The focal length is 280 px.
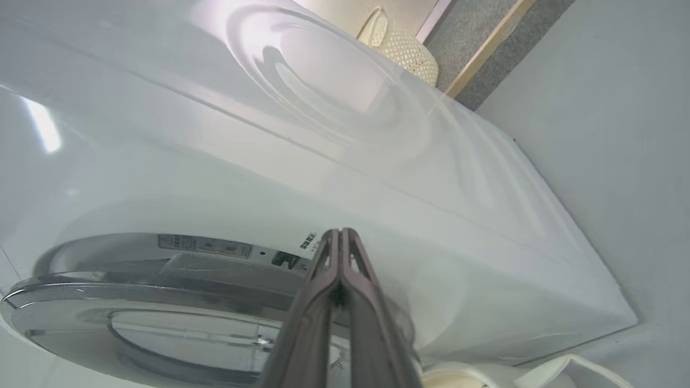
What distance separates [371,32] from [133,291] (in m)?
0.819

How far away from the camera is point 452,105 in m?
0.566

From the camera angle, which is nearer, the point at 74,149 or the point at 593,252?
the point at 74,149

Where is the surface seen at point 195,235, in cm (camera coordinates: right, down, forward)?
(-12.2, 3.4, 22.4)

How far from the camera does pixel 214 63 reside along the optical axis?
0.771 feet

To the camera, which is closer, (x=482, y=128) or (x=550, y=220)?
(x=550, y=220)

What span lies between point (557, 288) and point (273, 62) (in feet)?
1.283

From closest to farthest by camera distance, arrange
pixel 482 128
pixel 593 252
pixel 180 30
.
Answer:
pixel 180 30 → pixel 593 252 → pixel 482 128

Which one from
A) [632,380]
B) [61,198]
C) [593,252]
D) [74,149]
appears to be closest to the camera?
[74,149]

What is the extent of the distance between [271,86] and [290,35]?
15.1 centimetres

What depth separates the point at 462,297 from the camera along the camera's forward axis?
294mm

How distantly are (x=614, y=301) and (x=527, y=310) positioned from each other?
0.486 feet

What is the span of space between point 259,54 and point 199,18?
2.60 inches

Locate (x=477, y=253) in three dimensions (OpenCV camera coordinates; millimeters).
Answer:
(124, 56, 261)

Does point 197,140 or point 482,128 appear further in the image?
point 482,128

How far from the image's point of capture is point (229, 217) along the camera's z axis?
8.16 inches

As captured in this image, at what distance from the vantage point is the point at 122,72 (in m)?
0.178

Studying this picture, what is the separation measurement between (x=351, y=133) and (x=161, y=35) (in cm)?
18.3

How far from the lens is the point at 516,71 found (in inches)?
29.06

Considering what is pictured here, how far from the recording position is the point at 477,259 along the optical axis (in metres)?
0.255

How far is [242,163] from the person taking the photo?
184 millimetres

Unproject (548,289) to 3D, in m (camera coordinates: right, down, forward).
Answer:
(0.217, 0.102, 0.293)

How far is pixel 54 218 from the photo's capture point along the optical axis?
0.680ft
